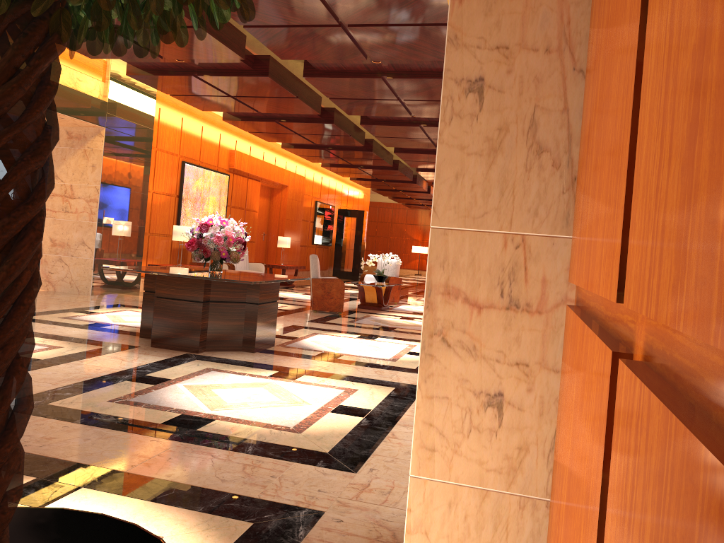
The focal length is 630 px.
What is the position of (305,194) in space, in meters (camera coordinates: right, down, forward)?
(-1.78, -1.62, 19.63)

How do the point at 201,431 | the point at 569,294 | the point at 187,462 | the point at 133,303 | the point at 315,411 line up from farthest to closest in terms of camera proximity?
1. the point at 133,303
2. the point at 315,411
3. the point at 201,431
4. the point at 187,462
5. the point at 569,294

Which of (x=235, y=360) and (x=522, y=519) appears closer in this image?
(x=522, y=519)

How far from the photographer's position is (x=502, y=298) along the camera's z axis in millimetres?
1455

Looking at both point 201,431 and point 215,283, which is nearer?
point 201,431

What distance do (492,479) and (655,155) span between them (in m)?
1.13

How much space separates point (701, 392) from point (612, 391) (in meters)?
0.50

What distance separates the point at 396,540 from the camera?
8.05ft

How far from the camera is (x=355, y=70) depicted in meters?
7.94

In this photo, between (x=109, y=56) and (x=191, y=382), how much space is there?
500 cm

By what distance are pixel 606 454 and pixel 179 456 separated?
275 cm

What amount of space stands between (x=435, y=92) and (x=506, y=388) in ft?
23.9

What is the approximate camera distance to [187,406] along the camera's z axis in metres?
4.10

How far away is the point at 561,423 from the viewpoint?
123 centimetres

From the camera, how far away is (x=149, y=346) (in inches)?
241

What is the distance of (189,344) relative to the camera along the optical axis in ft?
19.7

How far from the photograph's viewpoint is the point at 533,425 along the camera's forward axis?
1.43 meters

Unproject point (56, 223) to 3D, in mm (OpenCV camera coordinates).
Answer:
(-5056, -387, 10383)

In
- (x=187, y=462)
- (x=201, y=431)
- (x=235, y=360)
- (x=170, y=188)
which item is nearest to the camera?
(x=187, y=462)

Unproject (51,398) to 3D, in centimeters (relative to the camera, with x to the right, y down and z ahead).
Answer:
(-200, 98, 403)

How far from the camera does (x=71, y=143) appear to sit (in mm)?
10358

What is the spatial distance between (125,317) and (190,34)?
3.60 metres

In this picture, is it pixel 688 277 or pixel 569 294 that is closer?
pixel 688 277
